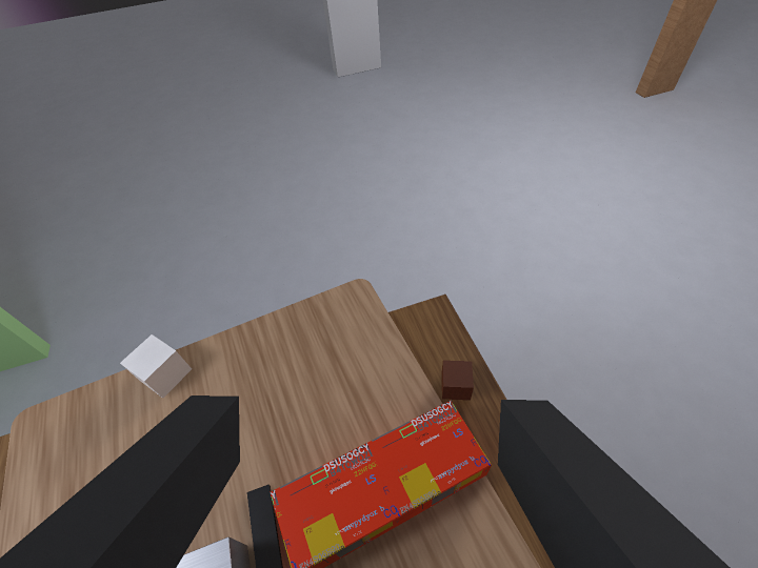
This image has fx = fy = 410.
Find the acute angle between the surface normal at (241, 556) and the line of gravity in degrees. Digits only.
90

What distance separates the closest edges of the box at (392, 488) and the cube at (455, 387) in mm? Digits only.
16

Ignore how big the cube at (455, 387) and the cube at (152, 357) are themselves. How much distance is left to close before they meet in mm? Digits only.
295

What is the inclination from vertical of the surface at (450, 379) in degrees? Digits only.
90

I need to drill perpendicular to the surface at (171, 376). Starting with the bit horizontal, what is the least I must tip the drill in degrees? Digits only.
0

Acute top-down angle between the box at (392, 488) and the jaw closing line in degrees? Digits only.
26

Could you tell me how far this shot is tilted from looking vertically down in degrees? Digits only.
40

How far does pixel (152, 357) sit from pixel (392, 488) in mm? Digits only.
296

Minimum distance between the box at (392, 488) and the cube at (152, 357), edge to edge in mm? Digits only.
186

